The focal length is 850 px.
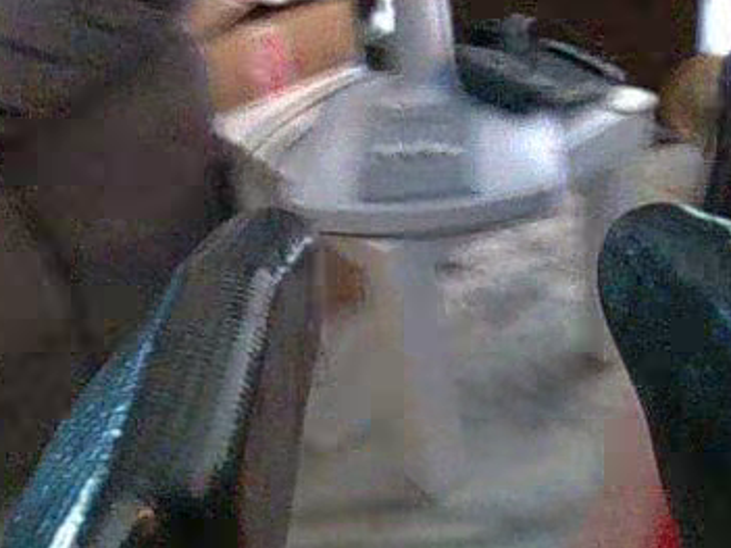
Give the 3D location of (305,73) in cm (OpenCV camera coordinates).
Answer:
(-7.5, -24.4, 101.1)

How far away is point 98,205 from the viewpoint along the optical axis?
0.849m

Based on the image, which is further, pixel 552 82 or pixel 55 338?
pixel 55 338

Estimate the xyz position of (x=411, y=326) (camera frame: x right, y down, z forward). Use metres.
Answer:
(0.041, 0.046, 0.774)

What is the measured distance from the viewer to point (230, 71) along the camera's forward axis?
37.60 inches

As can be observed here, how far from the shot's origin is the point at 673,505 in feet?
0.289

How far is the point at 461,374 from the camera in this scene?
1.038 metres

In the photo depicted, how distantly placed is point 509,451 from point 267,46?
20.98 inches

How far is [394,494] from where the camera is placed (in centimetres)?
92.2

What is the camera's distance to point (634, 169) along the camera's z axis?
868 millimetres

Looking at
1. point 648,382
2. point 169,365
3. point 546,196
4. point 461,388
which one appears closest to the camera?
point 169,365

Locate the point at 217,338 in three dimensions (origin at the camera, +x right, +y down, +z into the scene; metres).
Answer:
(-0.012, 0.005, 0.070)

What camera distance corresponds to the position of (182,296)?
0.075m

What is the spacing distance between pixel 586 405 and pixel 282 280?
3.063ft

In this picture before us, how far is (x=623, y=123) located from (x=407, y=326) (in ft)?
0.986

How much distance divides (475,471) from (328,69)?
504mm

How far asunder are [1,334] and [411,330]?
0.395 metres

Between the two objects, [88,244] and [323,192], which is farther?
[88,244]

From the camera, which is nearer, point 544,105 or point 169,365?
point 169,365

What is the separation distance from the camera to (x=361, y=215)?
696 mm

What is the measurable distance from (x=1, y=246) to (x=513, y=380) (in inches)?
22.79

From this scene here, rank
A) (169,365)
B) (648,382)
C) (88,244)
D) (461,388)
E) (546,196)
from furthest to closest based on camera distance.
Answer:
(461,388), (88,244), (546,196), (648,382), (169,365)

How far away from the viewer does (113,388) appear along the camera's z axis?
0.068m
